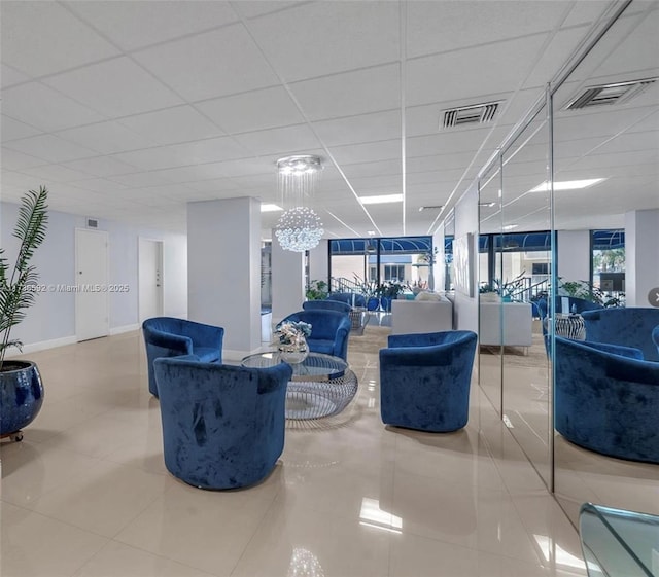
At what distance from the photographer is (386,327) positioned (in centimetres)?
827

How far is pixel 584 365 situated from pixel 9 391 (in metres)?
4.37

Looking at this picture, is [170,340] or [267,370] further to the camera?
[170,340]

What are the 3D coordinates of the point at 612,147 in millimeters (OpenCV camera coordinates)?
(2577, -1286, 3021)

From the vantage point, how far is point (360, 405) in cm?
356

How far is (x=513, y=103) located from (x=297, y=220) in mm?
2798

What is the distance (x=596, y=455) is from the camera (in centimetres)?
228

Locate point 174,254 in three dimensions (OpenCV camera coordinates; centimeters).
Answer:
(-442, -97, 945)

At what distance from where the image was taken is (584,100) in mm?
2322

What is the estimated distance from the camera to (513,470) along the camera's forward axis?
2408 mm

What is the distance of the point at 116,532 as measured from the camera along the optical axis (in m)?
1.79

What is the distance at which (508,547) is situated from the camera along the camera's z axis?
171 centimetres

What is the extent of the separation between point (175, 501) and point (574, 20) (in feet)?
11.3

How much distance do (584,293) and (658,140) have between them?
111 centimetres

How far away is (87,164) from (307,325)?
3.07 metres

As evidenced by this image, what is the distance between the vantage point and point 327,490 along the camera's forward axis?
2.15 m

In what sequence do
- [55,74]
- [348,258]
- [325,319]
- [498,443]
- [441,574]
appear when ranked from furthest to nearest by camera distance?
[348,258] > [325,319] > [498,443] > [55,74] > [441,574]

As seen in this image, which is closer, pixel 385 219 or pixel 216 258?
pixel 216 258

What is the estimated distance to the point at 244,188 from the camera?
4.85 m

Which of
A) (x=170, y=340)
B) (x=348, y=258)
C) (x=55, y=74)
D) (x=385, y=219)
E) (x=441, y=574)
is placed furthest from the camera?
(x=348, y=258)

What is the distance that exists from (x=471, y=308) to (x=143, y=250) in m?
7.78

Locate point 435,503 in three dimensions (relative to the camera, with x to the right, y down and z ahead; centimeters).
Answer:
(65, 132, 203)

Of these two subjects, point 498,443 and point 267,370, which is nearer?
point 267,370
